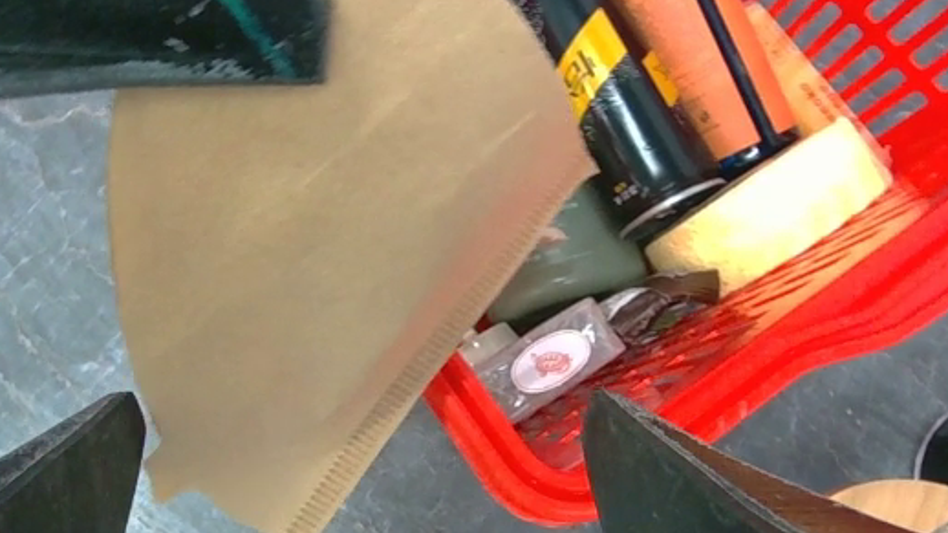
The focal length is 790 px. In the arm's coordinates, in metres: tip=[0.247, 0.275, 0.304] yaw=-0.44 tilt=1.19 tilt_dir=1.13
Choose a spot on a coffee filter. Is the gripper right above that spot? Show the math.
Coffee filter: pixel (332, 244)
Spot straight below the gripper: (361, 417)
Offset right in the image ≈ -0.005 m
Offset up in the image ≈ 0.024 m
Image right, in the arm's axes = (cos(yaw), sin(yaw)) = (cos(-0.44), sin(-0.44)) = (0.905, -0.426)
Image up, in the arm's axes = (-sin(yaw), cos(yaw)) = (0.426, 0.905)
Move = offset right * image right + offset up * image up = -0.005 * (0.905, -0.426) + 0.024 * (0.426, 0.905) = (0.006, 0.024) m
Target = tip + move = (0.247, 0.275) + (0.006, 0.024) = (0.253, 0.299) m
Length of the move = sqrt(0.006^2 + 0.024^2) = 0.025 m
Lined up (within 0.02 m)? 0.025 >= 0.02, so no
